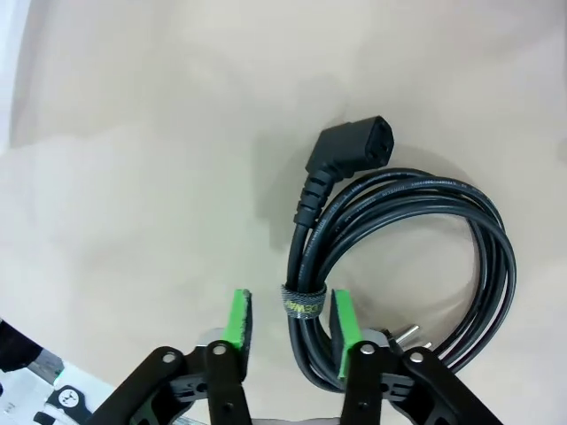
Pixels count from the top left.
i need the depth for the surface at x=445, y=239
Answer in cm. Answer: 17.6 centimetres
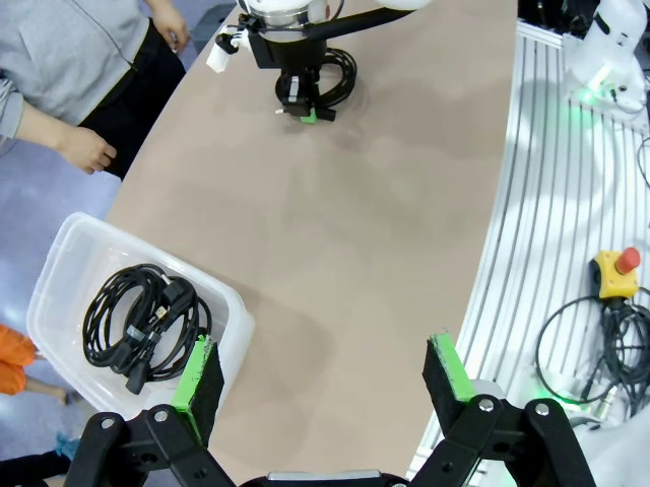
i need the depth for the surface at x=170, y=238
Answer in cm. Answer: 54.0 centimetres
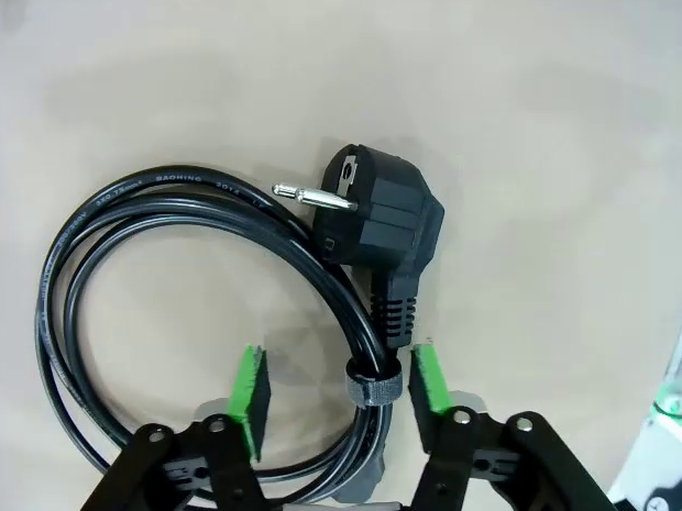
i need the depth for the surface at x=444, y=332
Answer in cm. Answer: 16.1 centimetres
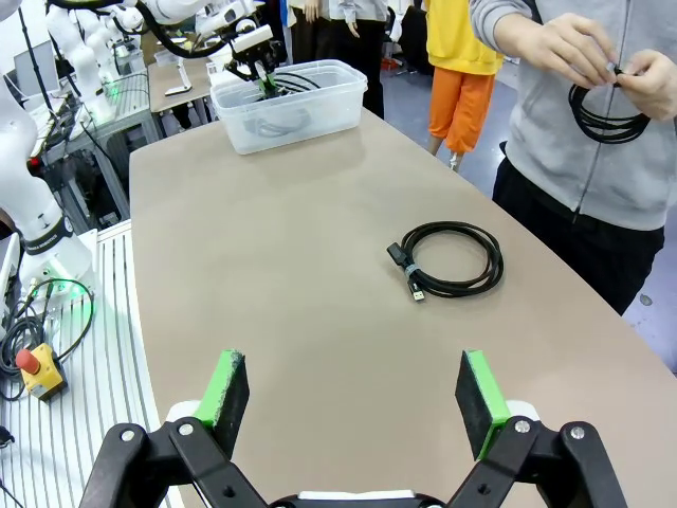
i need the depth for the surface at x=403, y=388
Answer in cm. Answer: 40.6 centimetres
